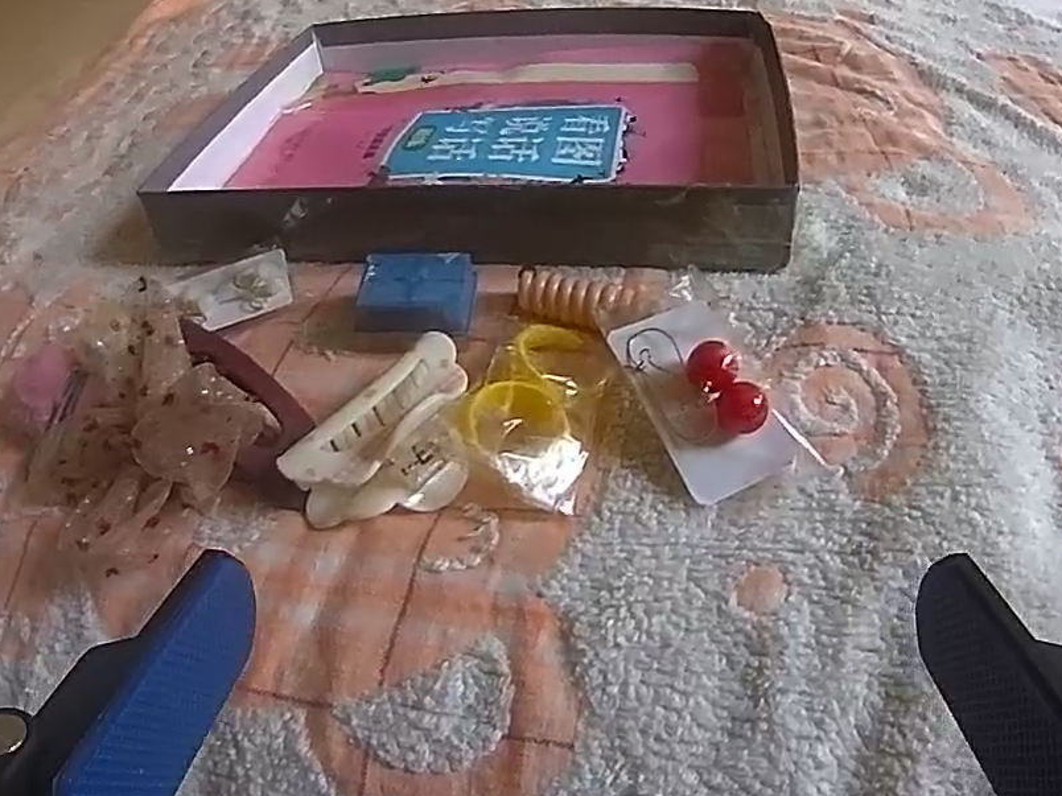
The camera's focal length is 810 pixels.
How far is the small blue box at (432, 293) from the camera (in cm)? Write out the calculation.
Physical size: about 4.5 cm
Opposite edges: (357, 290), (476, 296)
Size in the image = sqrt((476 - 357)^2 + (296 - 290)^2) = 119 px
Distance from the camera = focal length * physical size / size in the image = 810 * 4.5 / 119 = 30.6 cm
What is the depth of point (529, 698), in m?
0.206
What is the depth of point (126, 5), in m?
0.822
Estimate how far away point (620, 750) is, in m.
0.195
